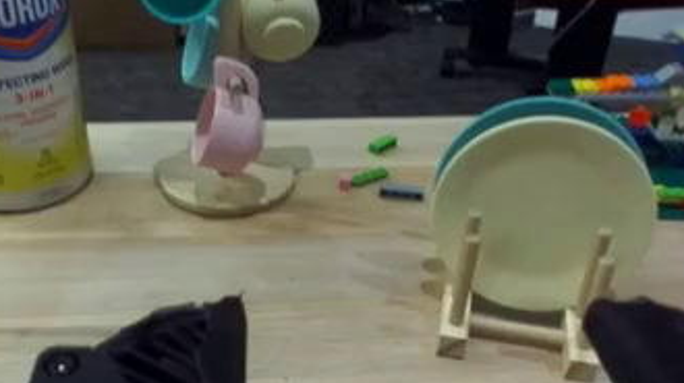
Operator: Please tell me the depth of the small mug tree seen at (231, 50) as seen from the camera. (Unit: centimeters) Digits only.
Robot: 51.1
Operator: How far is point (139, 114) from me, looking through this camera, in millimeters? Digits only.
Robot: 2670
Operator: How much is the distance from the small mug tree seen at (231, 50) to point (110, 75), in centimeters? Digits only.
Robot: 260.2
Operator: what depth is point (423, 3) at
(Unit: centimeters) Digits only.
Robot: 361.7
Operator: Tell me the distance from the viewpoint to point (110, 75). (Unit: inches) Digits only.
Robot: 116.0
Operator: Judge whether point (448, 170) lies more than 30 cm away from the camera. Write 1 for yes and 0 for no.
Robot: 1
